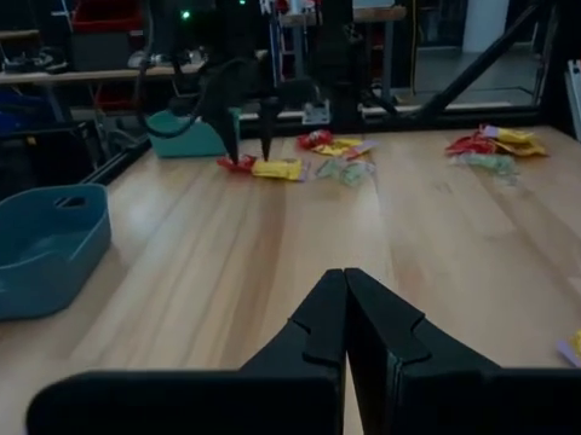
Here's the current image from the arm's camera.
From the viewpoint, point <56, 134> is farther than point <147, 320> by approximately 1900 millimetres.
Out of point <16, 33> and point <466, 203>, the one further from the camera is point <16, 33>.
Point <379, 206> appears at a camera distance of 461 millimetres.
